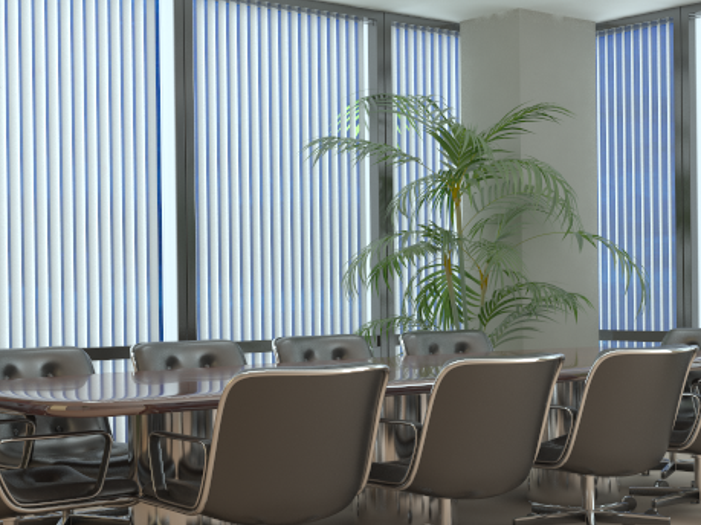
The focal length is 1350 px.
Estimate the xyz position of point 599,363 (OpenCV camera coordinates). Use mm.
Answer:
(1004, 410, 5384)

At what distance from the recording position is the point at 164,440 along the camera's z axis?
17.3 ft

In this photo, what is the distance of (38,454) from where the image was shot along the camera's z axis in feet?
18.9

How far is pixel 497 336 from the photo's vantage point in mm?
8762

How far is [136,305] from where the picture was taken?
8.35 m

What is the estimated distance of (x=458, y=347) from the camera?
311 inches

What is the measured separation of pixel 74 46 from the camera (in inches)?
317

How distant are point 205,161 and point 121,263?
35.1 inches

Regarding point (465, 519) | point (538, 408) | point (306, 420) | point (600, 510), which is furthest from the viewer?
point (465, 519)

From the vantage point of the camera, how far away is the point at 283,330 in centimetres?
902

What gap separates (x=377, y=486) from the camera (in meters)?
5.12

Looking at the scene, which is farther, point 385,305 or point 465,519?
point 385,305

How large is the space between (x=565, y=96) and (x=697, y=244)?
142 cm

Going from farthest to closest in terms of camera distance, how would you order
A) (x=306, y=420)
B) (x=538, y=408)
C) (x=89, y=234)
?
(x=89, y=234) → (x=538, y=408) → (x=306, y=420)

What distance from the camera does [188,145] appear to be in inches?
332

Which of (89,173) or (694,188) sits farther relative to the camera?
(694,188)

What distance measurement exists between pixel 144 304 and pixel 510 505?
9.13 ft

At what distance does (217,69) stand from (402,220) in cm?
177

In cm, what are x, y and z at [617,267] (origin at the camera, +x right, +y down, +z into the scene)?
(197, 4, 985)

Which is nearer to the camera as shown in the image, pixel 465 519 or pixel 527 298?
pixel 465 519

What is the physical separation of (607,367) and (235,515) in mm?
1736

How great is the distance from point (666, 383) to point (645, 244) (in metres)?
4.30

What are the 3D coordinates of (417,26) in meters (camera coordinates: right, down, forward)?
(0.48, -1.69, 9.67)
